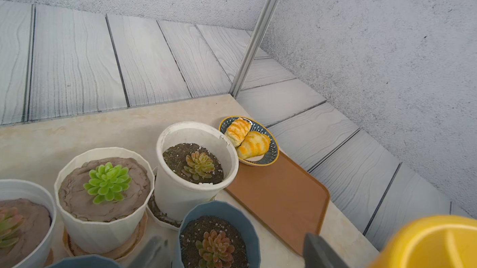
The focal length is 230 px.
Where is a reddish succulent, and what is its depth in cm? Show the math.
Location: (216, 248)
Edge pixels: (198, 251), (233, 247)
Span in pixels = √((233 − 198)² + (251 − 247)²) = 35 px
Physical span ≈ 6.0 cm
Depth = focal length × physical span / span in pixels = 230 × 6.0 / 35 = 39.4 cm
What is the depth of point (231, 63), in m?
0.884
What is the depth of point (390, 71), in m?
0.600
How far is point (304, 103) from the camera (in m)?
0.787
